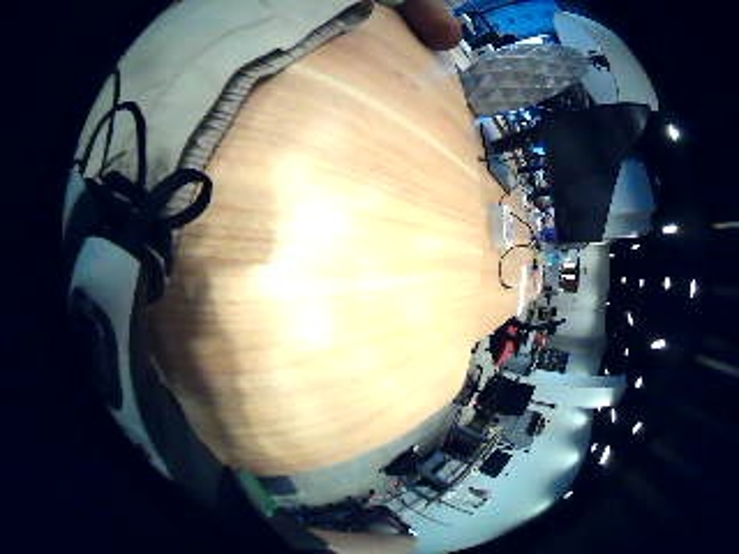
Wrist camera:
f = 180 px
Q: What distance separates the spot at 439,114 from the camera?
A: I'd estimate 189 mm.
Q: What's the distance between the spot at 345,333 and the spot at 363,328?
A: My estimate is 15 mm.
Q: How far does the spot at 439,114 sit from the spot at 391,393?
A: It comes to 332 mm.
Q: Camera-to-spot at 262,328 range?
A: Roughly 88 mm from the viewpoint.
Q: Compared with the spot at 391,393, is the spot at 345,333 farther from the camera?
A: no
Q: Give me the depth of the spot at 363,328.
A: 128 mm.
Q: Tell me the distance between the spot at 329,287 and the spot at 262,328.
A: Around 49 mm.
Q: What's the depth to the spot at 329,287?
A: 113 mm from the camera.
